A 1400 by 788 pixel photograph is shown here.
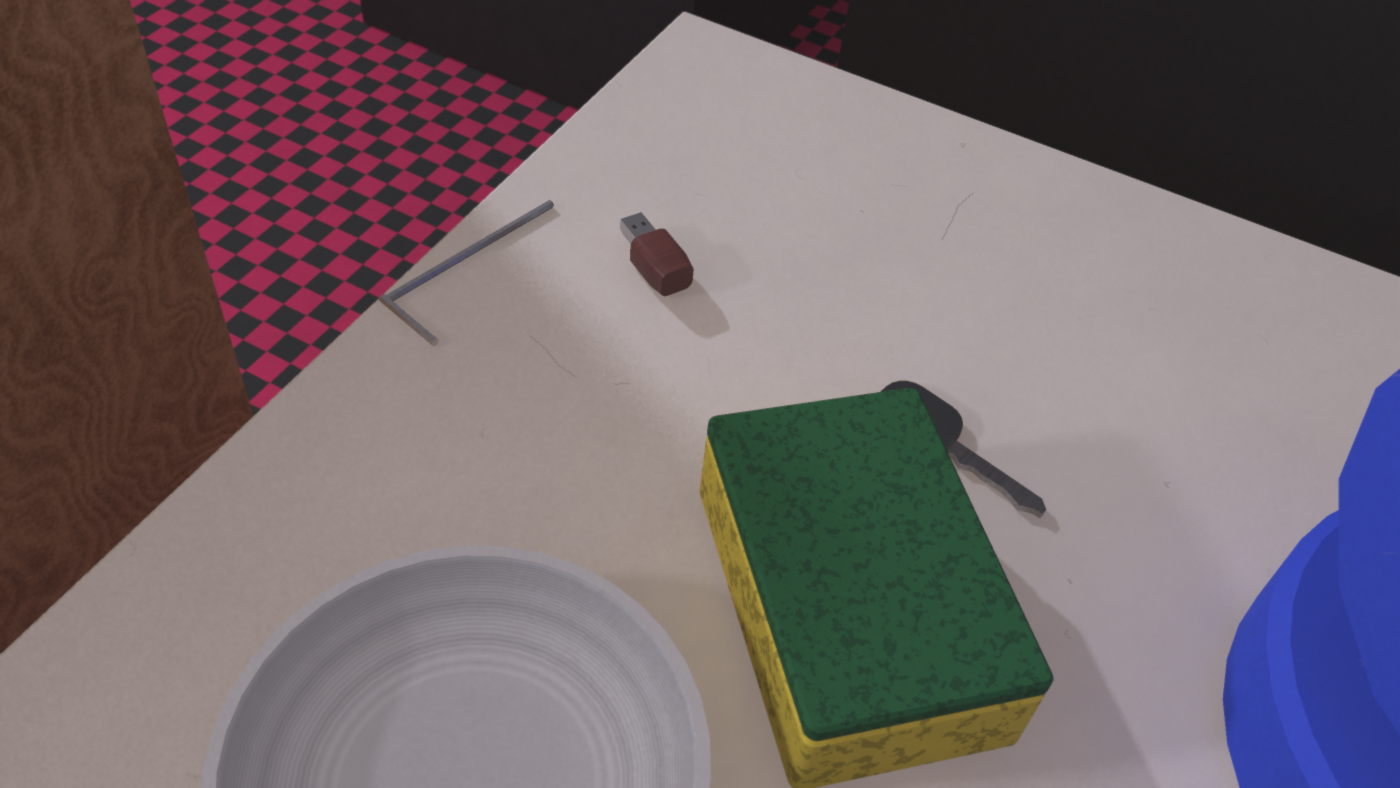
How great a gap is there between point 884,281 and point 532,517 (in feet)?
0.492

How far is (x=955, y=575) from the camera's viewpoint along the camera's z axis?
30.7cm

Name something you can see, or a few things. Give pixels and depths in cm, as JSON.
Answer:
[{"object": "plug", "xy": [657, 255], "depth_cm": 40.5}]

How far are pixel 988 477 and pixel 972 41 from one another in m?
0.450

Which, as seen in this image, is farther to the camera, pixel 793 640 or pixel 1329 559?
pixel 1329 559

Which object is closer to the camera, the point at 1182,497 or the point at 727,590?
the point at 727,590

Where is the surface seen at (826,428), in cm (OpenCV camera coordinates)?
(3.4, 0.9, 33.4)

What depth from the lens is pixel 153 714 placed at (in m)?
0.303

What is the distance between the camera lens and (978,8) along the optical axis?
728 mm

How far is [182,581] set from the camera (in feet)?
1.073

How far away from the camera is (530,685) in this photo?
311 mm

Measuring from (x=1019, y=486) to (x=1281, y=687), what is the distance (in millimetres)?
93

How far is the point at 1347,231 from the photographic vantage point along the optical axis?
70.7 centimetres

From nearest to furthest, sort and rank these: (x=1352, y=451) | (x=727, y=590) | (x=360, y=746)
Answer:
(x=1352, y=451) → (x=360, y=746) → (x=727, y=590)

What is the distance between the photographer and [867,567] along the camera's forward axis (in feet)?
1.004

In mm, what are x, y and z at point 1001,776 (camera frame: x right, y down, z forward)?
(74, 94, 309)

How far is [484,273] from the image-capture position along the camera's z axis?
1.346 ft

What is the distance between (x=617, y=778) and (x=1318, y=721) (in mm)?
161
